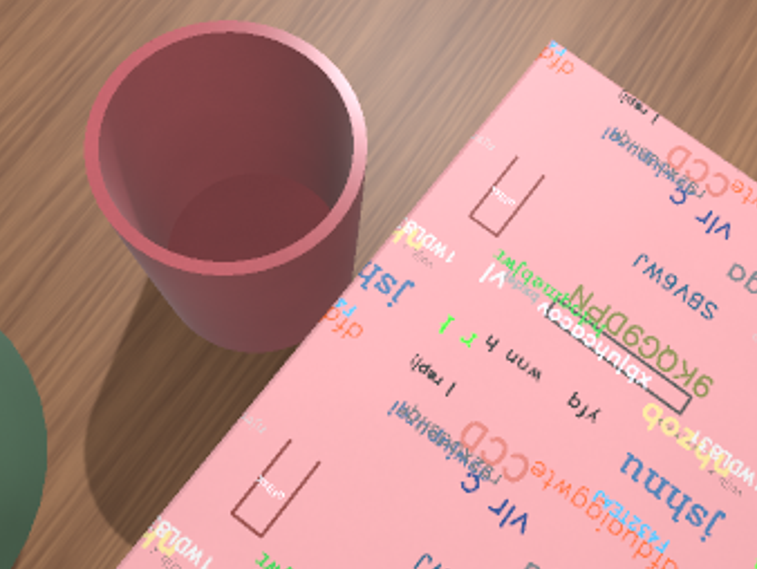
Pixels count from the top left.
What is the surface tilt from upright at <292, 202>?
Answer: About 90 degrees.
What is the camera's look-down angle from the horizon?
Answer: About 72 degrees.
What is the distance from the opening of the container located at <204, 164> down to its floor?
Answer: About 6.3cm.
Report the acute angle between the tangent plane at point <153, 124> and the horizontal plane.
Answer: About 89 degrees.
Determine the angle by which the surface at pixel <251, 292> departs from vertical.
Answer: About 1 degree.
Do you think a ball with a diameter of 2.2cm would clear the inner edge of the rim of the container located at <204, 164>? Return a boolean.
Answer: True
